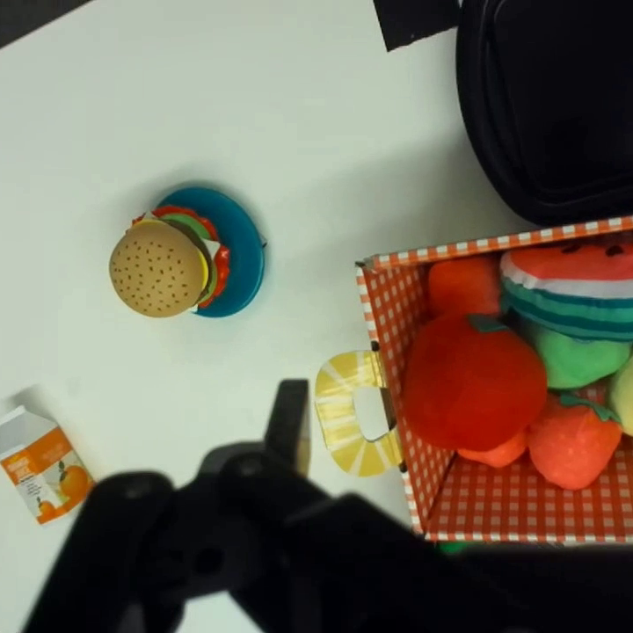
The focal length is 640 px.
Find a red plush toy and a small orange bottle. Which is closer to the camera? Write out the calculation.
Red plush toy: pixel (477, 388), depth ≈ 33.8 cm
Small orange bottle: pixel (31, 459), depth ≈ 55.8 cm
Depths: 33.8 < 55.8
Closer to the camera: red plush toy
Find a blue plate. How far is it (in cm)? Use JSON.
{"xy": [244, 260], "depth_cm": 47.2}
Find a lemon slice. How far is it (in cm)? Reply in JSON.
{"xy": [351, 423], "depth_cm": 37.2}
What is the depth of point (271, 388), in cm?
51.8
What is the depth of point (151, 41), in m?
0.453
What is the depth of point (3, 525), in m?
0.658
